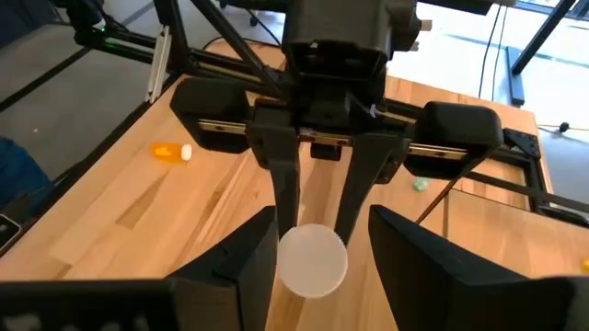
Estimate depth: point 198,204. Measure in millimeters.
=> 464 mm
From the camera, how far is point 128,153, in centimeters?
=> 51.5 cm
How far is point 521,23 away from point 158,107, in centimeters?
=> 333.0 cm
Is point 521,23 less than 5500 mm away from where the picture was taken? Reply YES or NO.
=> YES
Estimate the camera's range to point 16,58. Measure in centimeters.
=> 189.7 cm
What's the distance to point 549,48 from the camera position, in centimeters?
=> 245.8 cm
